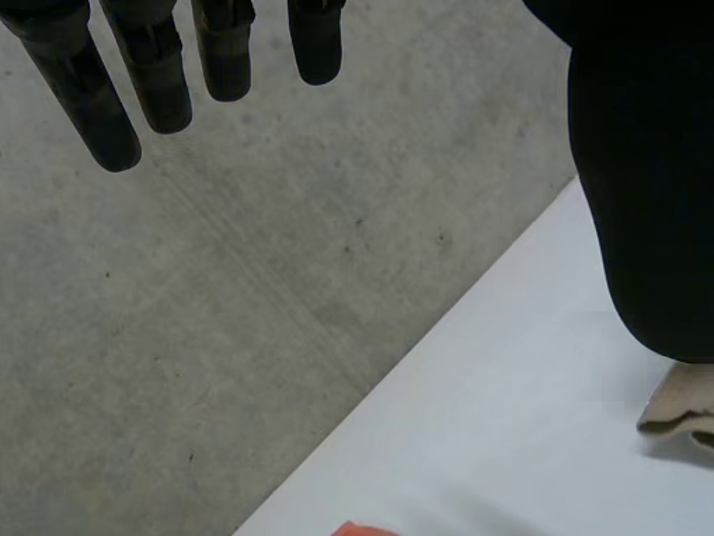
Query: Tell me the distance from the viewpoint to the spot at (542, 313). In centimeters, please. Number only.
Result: 53.5
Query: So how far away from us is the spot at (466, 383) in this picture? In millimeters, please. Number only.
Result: 525
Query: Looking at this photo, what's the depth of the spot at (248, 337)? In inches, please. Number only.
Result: 25.8
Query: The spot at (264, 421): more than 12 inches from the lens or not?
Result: yep
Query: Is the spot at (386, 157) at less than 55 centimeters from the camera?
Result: nope
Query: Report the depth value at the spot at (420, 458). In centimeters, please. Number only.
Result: 46.9
